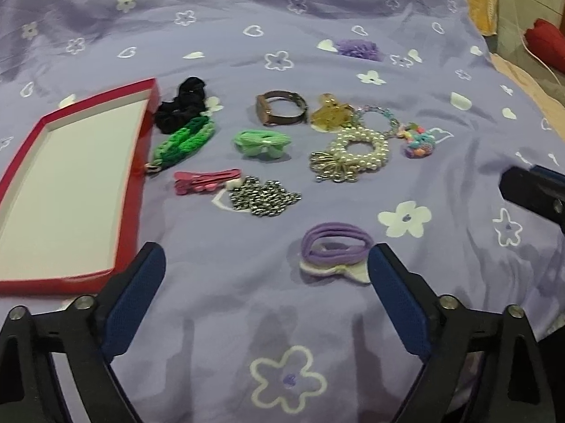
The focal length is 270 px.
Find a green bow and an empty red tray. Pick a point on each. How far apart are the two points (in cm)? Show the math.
Green bow: pixel (262, 143), depth ≈ 25.2 cm
Empty red tray: pixel (134, 164), depth ≈ 21.8 cm
Offset in the image plane ≈ 11.4 cm
Depth offset = 25.2 - 21.8 = 3.4 cm
Distance = √(offset in the image plane² + depth offset²) = √(11.4² + 3.4²) = 11.9 cm
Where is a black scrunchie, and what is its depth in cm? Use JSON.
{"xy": [182, 104], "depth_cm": 31.5}
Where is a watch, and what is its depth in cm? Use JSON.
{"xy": [281, 108], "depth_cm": 32.6}
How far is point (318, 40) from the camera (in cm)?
48.3
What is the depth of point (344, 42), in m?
0.427
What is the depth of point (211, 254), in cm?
18.2
